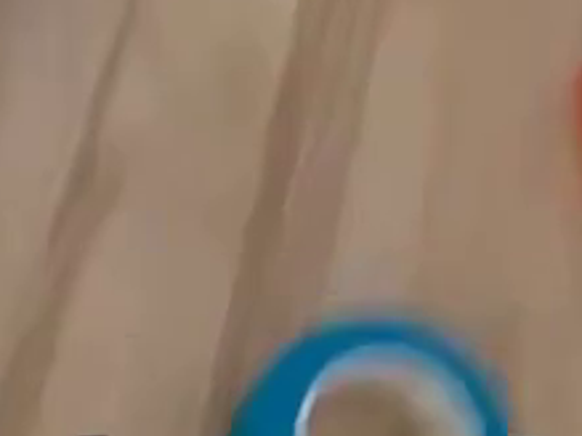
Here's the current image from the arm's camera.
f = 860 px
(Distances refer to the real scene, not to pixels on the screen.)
From the point at <253, 352> to the point at <126, 168> it is two inches.
As the crow flies, the point at <131, 256> to the point at <65, 33> is three inches.
The distance of the point at <30, 3> from the point at <407, 259> is about five inches.
The camera sees the point at <176, 120> at a depth of nine inches.
